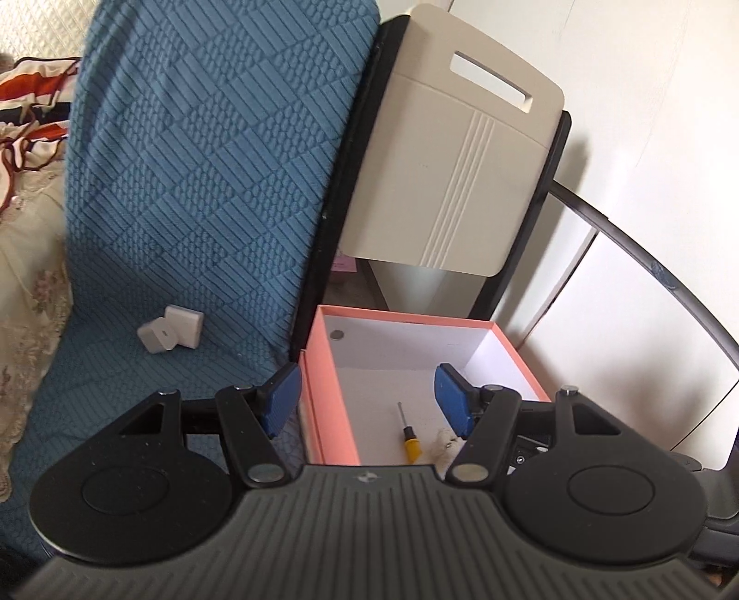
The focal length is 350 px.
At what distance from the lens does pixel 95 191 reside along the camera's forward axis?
13.07 inches

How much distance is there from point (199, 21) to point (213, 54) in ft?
0.169

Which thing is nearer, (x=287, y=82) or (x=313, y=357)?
(x=287, y=82)

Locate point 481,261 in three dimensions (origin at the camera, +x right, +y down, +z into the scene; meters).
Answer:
(0.190, -0.049, 0.565)

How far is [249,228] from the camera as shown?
429mm

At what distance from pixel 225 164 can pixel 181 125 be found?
0.077 meters

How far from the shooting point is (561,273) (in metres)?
0.598

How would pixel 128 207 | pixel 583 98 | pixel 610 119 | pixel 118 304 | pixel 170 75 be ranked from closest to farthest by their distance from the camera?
pixel 170 75
pixel 128 207
pixel 118 304
pixel 610 119
pixel 583 98

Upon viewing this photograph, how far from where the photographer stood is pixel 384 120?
38.5 cm

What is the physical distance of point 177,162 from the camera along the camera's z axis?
357 millimetres

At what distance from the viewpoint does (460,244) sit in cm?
52.9

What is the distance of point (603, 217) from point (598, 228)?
0.023 metres

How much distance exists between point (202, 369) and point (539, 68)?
3.158 ft

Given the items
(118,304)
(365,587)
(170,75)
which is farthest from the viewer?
(118,304)

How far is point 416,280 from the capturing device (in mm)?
1166

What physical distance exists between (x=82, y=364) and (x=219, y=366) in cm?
21.2

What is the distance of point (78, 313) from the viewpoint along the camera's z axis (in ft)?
1.292

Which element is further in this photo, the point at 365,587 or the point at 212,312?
the point at 212,312

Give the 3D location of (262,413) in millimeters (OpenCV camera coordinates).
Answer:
(-31, 36, 94)

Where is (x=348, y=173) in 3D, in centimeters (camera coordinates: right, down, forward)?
(-2.6, -14.0, 40.0)

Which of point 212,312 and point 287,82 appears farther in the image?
point 212,312

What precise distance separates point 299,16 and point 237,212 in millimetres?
259

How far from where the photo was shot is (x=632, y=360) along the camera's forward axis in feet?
1.470
